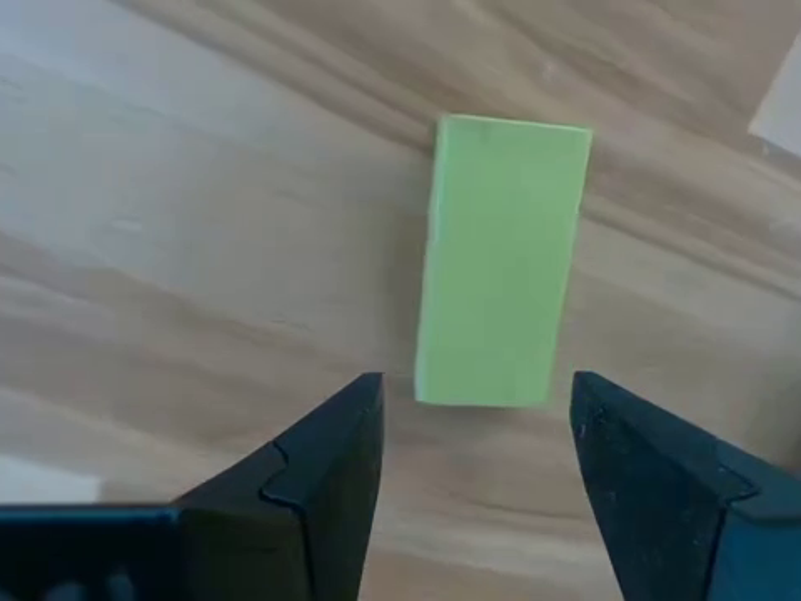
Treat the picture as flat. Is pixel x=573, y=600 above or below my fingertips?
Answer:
In the picture, pixel x=573, y=600 is below the fingertips.
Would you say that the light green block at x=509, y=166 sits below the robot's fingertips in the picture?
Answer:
No.
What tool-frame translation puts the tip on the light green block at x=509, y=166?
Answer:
The move is 0.5 centimetres to the right, 4.3 centimetres up and 1.5 centimetres forward.
